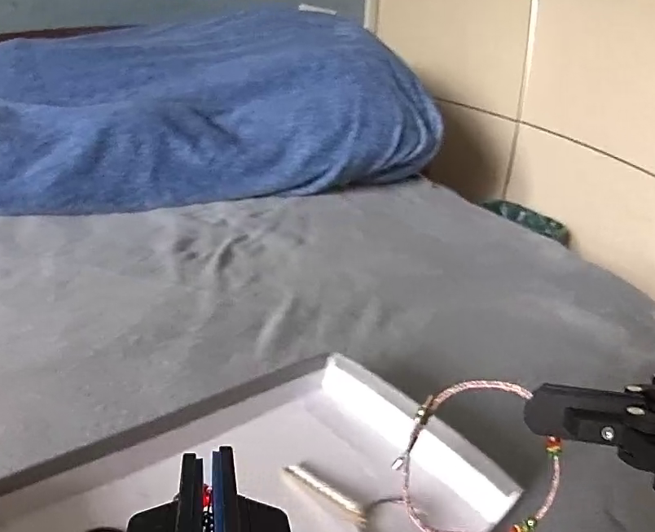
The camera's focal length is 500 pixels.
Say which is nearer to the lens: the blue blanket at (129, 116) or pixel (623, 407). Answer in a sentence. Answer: Comparing the blue blanket at (129, 116) with pixel (623, 407), the nearer to the camera is pixel (623, 407).
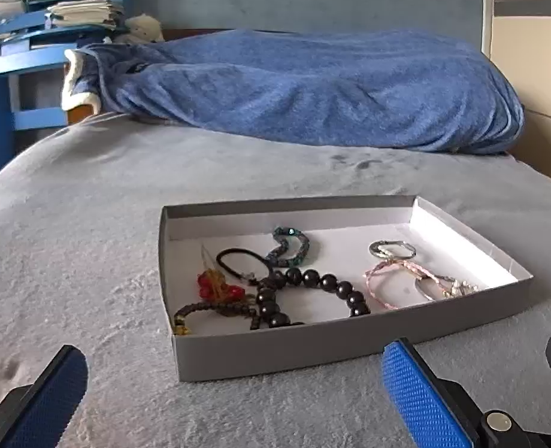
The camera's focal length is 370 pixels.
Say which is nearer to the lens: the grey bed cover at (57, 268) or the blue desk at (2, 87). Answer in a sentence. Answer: Comparing the grey bed cover at (57, 268) with the blue desk at (2, 87), the nearer to the camera is the grey bed cover.
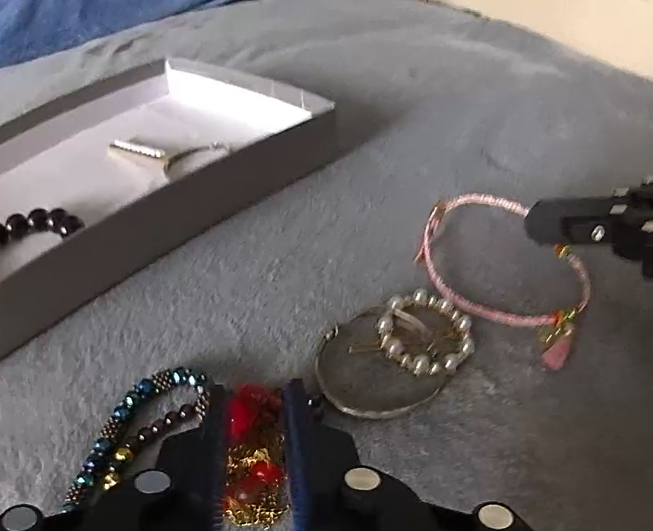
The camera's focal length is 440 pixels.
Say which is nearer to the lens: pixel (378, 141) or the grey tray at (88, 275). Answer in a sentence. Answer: Comparing pixel (378, 141) with the grey tray at (88, 275), the nearer to the camera is the grey tray at (88, 275).
